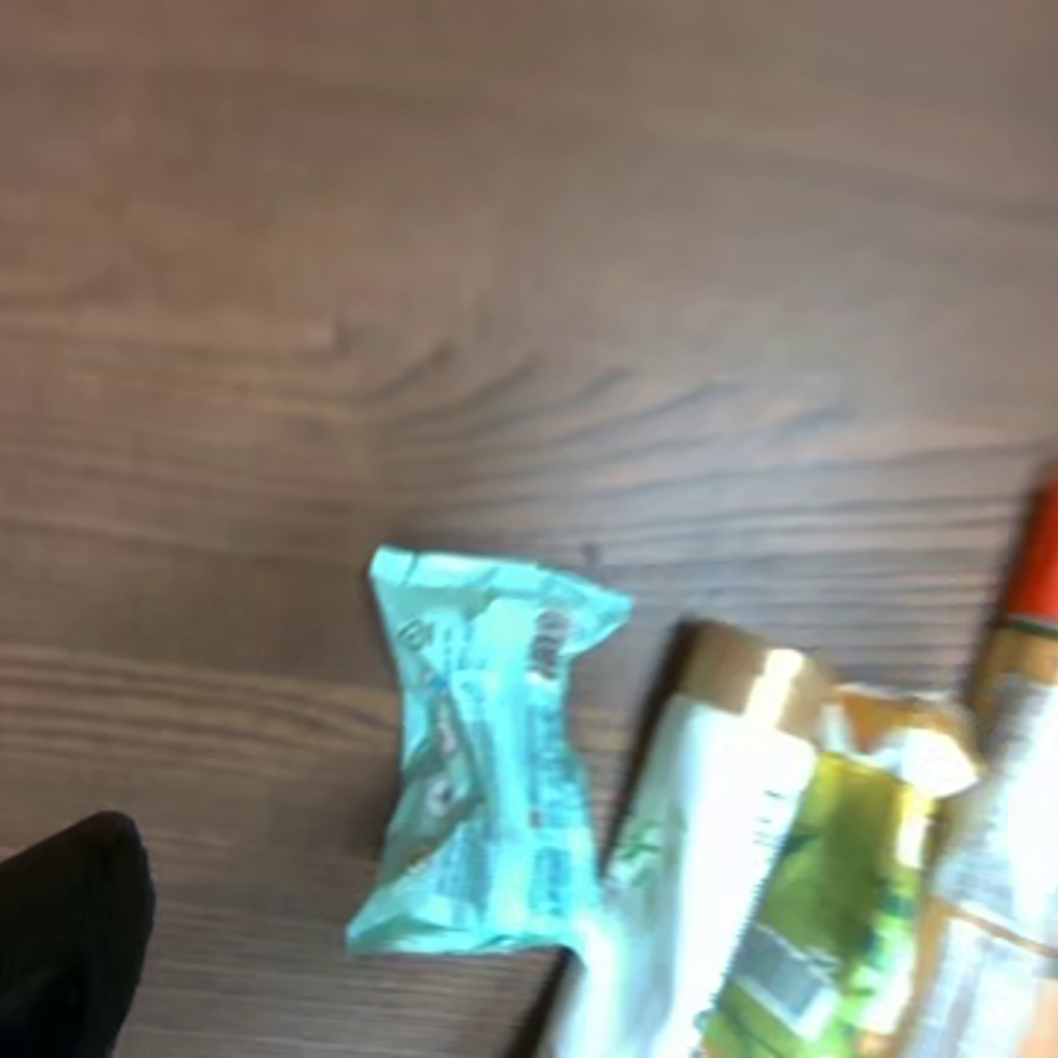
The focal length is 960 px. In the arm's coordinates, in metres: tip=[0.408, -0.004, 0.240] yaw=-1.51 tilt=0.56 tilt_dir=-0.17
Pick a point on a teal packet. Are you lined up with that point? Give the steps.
Teal packet: pixel (492, 618)
Spot straight below the gripper: (538, 695)
Gap right in the picture: about -0.016 m
Gap up in the picture: about 0.024 m
Picture right, in the arm's axes = (cos(yaw), sin(yaw)) = (cos(-1.51), sin(-1.51)) = (0.061, -0.998)
Picture up, in the arm's axes = (-sin(yaw), cos(yaw)) = (0.998, 0.061)
Move = gap right * picture right + gap up * picture up = -0.016 * (0.061, -0.998) + 0.024 * (0.998, 0.061) = (0.023, 0.017) m
New position = tip + move = (0.408, -0.004) + (0.023, 0.017) = (0.431, 0.013) m
Distance to move = sqrt(0.023^2 + 0.017^2) = 0.029 m
Lined up (within 0.02 m)? 0.029 >= 0.02, so no
